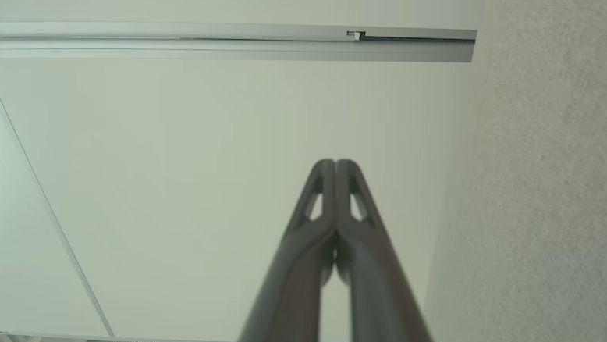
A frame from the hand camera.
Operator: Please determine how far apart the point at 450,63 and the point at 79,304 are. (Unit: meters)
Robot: 1.321 m.
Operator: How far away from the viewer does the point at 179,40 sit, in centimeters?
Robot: 74.9 cm.
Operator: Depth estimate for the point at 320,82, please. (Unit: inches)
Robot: 30.0 in.
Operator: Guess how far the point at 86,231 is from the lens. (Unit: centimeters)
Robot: 109.5 cm.
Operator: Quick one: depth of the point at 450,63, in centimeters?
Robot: 71.6 cm.
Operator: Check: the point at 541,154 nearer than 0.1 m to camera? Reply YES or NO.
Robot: NO.
